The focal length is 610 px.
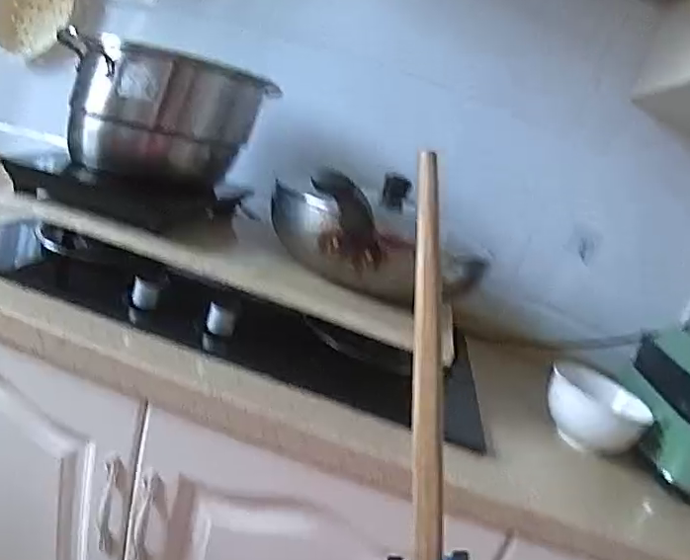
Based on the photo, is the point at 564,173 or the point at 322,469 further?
the point at 564,173

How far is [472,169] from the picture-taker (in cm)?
105.6

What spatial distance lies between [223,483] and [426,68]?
778mm

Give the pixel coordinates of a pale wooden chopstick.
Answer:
(426, 353)

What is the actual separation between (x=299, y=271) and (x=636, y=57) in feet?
2.379

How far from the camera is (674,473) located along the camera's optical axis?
2.258 feet

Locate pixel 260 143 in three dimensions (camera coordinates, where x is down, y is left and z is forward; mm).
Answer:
(-255, 157, 1104)

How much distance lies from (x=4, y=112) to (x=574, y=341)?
128.7 centimetres

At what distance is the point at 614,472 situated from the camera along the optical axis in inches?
27.81

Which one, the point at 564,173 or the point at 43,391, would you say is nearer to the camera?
the point at 43,391

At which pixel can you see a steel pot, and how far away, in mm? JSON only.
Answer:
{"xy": [164, 117], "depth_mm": 755}

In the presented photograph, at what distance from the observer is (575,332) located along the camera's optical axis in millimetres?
1079

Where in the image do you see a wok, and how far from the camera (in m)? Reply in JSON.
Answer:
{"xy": [366, 241], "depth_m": 0.686}

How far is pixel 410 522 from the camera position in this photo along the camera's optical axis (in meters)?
0.579

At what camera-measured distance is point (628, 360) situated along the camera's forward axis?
103.7 cm

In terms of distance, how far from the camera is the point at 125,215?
72.1cm

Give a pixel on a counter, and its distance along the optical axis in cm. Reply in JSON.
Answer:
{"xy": [554, 491], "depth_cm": 60.3}

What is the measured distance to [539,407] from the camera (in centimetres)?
84.4

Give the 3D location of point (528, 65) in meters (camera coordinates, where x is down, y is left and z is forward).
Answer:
(-0.396, -0.308, 1.008)

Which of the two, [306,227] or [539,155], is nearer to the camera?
[306,227]

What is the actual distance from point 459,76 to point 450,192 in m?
0.213
